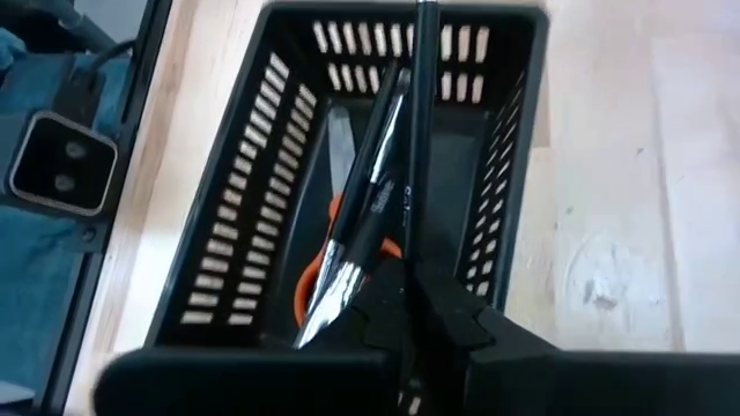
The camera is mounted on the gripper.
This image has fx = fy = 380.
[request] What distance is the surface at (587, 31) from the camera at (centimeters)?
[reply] approximately 17.7 centimeters
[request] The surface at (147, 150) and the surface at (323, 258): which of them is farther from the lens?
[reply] the surface at (147, 150)
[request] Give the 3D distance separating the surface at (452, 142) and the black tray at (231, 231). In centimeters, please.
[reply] approximately 10.6 centimeters
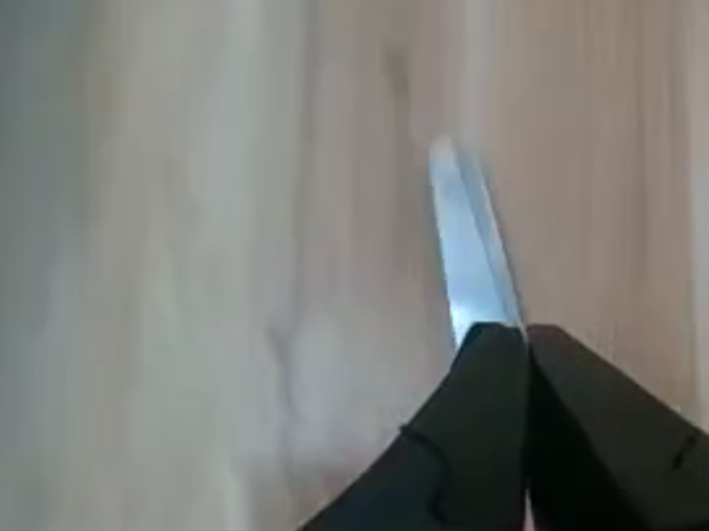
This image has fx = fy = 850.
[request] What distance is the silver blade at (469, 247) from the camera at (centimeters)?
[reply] approximately 16.2 centimeters
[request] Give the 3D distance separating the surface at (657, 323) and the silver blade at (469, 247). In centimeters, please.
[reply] approximately 3.8 centimeters
